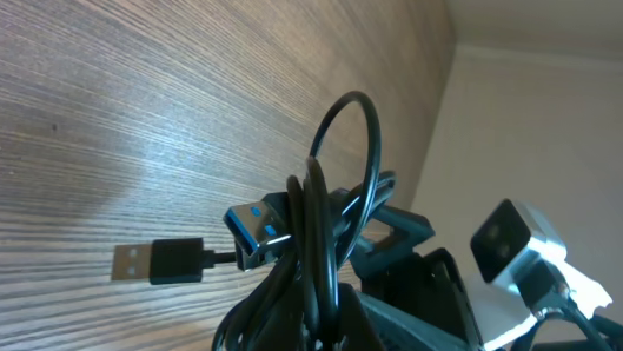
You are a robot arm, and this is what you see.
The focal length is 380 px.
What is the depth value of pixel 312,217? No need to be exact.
Roughly 97mm
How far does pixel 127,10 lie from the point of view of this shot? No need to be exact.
Roughly 239mm
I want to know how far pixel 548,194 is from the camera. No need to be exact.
Roughly 824mm
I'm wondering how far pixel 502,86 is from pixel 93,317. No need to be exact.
Roughly 928mm
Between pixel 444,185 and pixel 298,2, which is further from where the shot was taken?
Pixel 444,185
